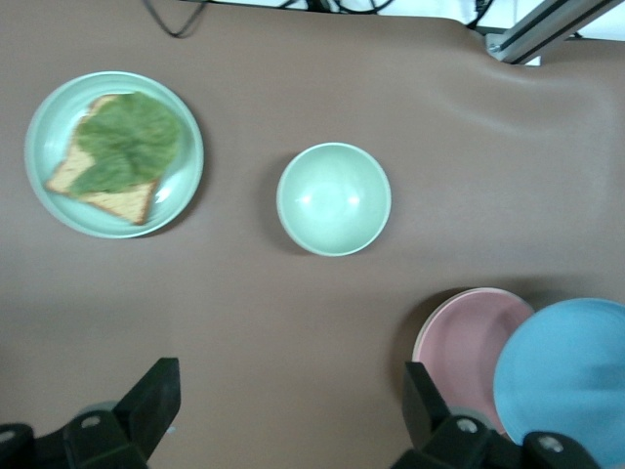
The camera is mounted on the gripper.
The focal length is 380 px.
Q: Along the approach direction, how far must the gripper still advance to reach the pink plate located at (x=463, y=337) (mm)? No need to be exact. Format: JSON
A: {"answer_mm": 340}
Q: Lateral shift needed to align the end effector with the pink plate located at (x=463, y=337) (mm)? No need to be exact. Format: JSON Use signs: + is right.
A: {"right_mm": 210}
